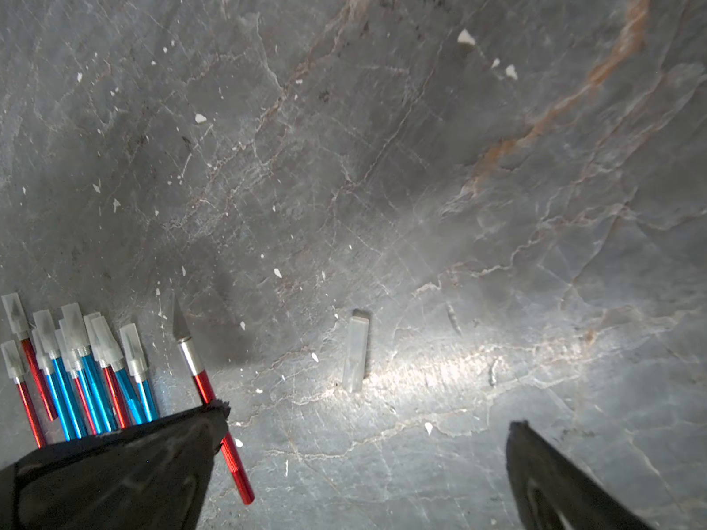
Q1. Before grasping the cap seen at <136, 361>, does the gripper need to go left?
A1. Yes.

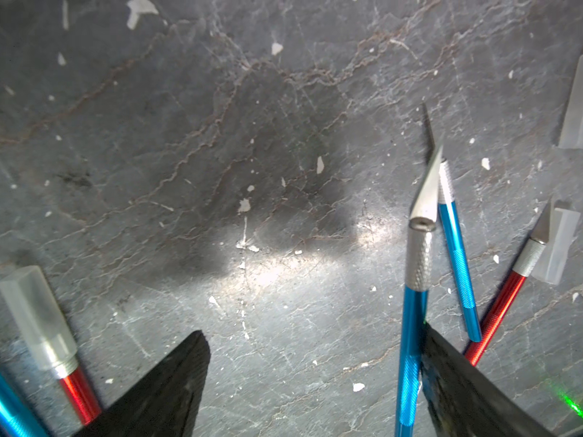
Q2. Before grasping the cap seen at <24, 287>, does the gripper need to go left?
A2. Yes.

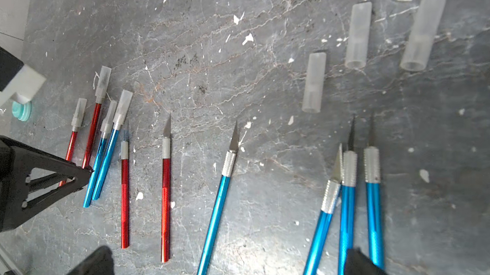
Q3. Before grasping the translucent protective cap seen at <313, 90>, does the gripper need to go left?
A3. No.

